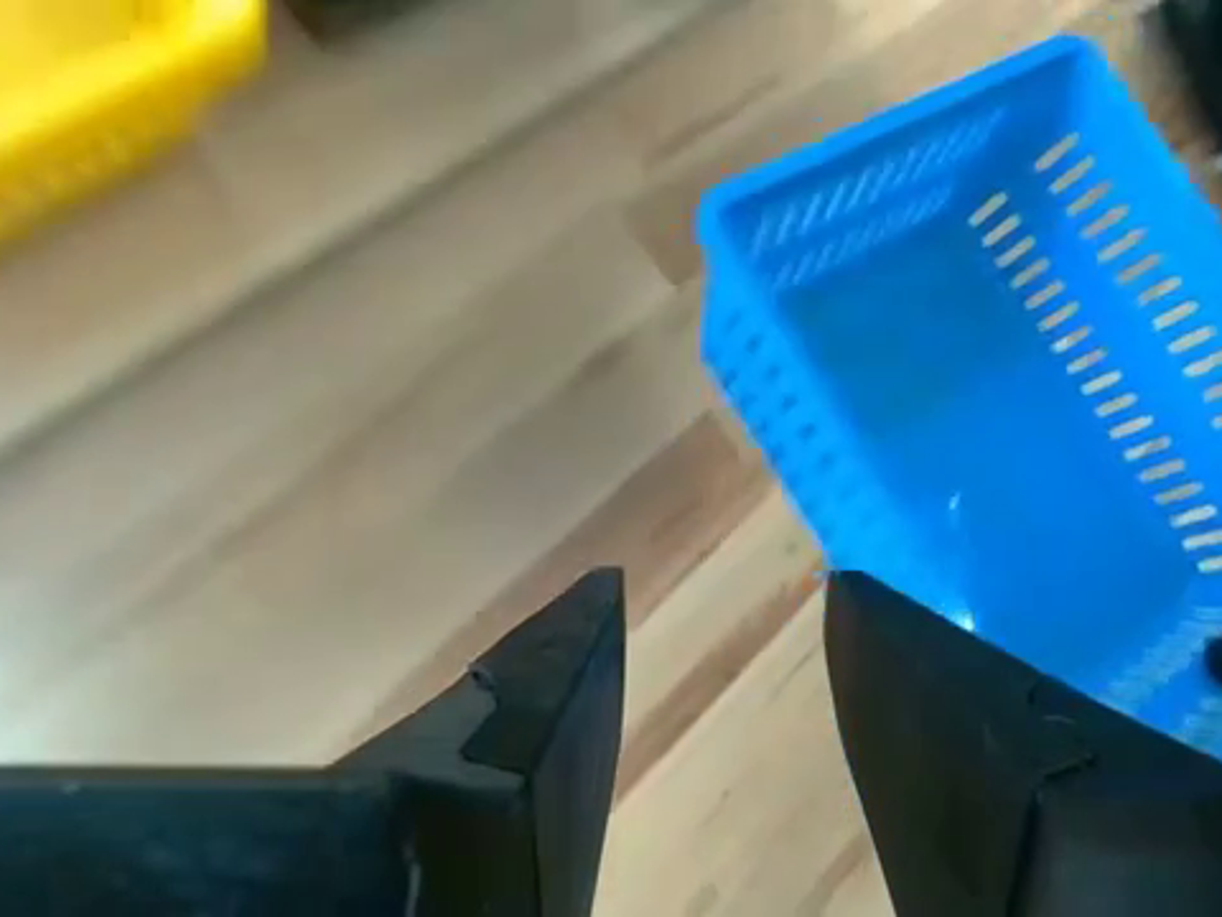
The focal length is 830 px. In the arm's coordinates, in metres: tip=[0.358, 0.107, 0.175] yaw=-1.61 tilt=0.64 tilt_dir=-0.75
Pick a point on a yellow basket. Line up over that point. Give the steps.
Yellow basket: at (52, 90)
Going straight down, the gripper lands at: (453, 586)
Gap right in the picture ≈ -0.095 m
Gap up in the picture ≈ 0.087 m
Picture right, in the arm's axes = (cos(yaw), sin(yaw)) = (cos(-1.61), sin(-1.61)) = (-0.039, -0.999)
Picture up, in the arm's axes = (-sin(yaw), cos(yaw)) = (0.999, -0.039)
Move = gap right * picture right + gap up * picture up = -0.095 * (-0.039, -0.999) + 0.087 * (0.999, -0.039) = (0.091, 0.092) m
Goal = tip + move = (0.358, 0.107) + (0.091, 0.092) = (0.449, 0.199) m
Length of the move = sqrt(0.091^2 + 0.092^2) = 0.129 m
Lined up before the move (within 0.02 m)? 0.129 >= 0.02, so no
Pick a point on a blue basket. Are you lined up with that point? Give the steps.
Blue basket: at (996, 284)
Going straight down, the gripper lands at: (453, 586)
Gap right in the picture ≈ 0.217 m
Gap up in the picture ≈ 0.126 m
Picture right, in the arm's axes = (cos(yaw), sin(yaw)) = (cos(-1.61), sin(-1.61)) = (-0.039, -0.999)
Picture up, in the arm's axes = (-sin(yaw), cos(yaw)) = (0.999, -0.039)
Move = gap right * picture right + gap up * picture up = 0.217 * (-0.039, -0.999) + 0.126 * (0.999, -0.039) = (0.117, -0.222) m
Goal = tip + move = (0.358, 0.107) + (0.117, -0.222) = (0.475, -0.115) m
Length of the move = sqrt(0.117^2 + (-0.222)^2) = 0.251 m
Lined up (within 0.02 m)? 0.251 >= 0.02, so no
